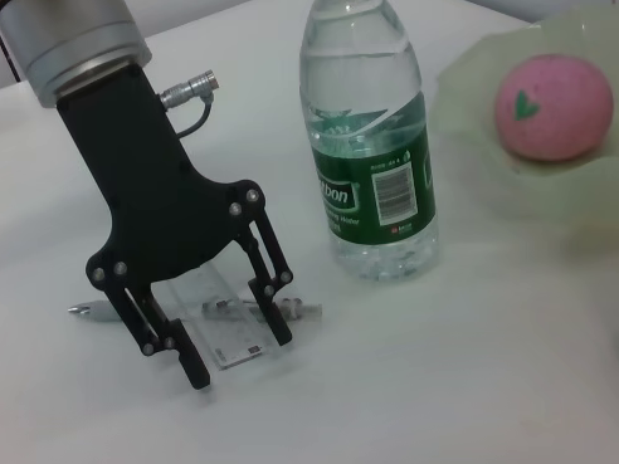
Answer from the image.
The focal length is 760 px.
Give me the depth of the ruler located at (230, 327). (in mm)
Maybe 412 millimeters.
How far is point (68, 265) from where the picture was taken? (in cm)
49.3 centimeters or so.
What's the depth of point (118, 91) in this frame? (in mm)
Approximately 305 millimeters.
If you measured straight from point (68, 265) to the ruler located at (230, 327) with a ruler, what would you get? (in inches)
My estimate is 5.6 inches.
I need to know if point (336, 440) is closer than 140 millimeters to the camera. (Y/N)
N
